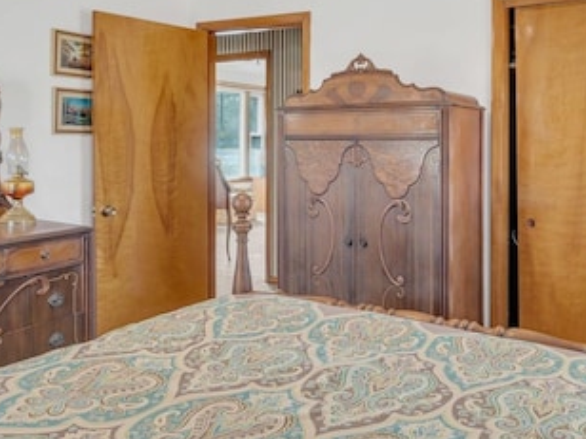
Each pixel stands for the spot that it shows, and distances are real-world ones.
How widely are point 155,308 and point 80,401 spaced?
8.37ft

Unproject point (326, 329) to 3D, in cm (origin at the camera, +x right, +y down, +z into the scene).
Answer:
(10, 31, 178)

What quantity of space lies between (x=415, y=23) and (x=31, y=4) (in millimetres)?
2076

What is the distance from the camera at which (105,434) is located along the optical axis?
1.24 meters

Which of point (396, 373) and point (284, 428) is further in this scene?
point (396, 373)

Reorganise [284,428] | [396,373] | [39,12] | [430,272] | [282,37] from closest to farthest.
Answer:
[284,428]
[396,373]
[430,272]
[39,12]
[282,37]

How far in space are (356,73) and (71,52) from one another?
1.72 meters

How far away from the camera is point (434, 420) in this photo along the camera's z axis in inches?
48.0

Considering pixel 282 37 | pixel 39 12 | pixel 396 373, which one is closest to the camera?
pixel 396 373

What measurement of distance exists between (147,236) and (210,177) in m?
0.61

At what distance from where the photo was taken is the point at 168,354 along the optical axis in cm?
165

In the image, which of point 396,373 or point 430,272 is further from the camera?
point 430,272

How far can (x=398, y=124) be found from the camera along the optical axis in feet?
8.81

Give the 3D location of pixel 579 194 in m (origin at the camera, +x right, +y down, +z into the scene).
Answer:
(1.47, -0.13, 2.94)

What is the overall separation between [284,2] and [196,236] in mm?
1632

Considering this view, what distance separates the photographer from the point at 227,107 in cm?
906

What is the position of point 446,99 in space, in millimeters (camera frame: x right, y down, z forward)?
(690, -539, 2603)

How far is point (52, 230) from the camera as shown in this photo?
2.86 meters

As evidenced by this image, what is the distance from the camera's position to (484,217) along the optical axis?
3.10 metres

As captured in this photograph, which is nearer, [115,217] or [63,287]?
[63,287]

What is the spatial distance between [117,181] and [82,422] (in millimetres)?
2510

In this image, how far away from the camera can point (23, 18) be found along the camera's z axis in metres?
3.30

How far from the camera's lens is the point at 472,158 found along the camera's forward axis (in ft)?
9.60
